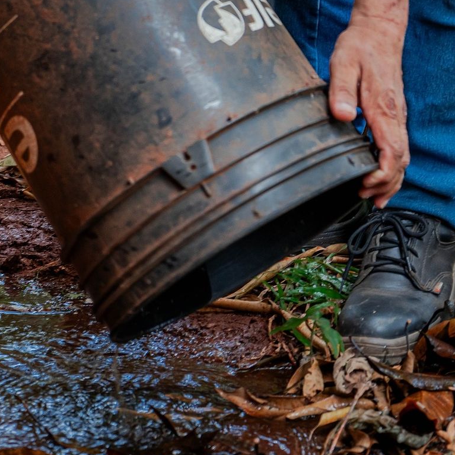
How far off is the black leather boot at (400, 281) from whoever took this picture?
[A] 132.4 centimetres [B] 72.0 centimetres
A
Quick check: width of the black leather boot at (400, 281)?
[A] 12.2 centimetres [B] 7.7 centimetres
A
